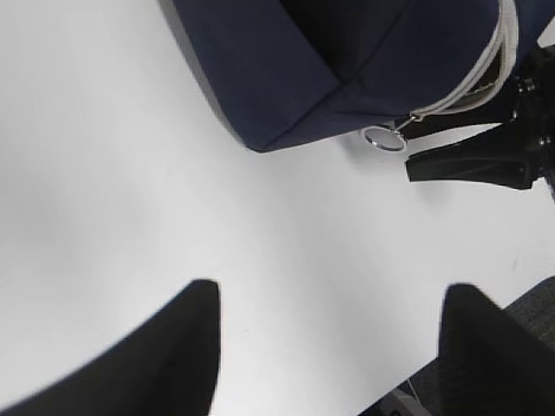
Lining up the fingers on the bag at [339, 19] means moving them 2mm right and 56mm up.
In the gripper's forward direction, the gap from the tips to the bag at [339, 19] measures 153mm.
